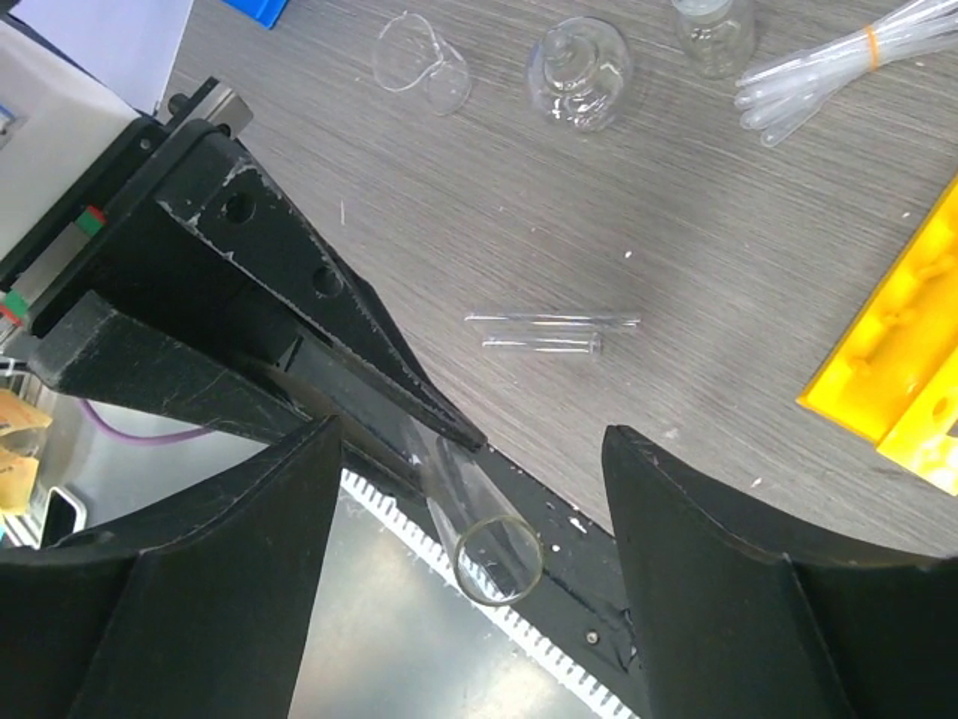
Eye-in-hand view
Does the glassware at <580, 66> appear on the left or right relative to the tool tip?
right
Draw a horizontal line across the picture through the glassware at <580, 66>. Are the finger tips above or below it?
below
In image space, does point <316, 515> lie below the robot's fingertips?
yes
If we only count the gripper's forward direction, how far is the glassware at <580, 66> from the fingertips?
approximately 12.3 in
